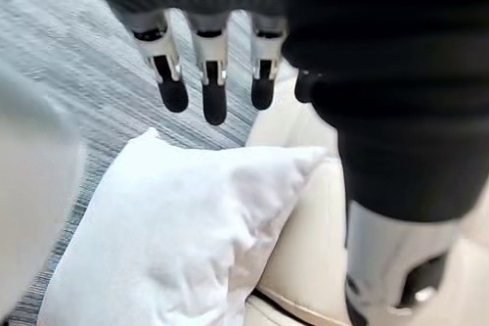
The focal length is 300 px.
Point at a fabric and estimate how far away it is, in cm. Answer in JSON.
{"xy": [160, 267], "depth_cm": 30.8}
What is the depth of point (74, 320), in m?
0.352
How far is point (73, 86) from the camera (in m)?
0.527
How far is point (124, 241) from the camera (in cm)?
35.7
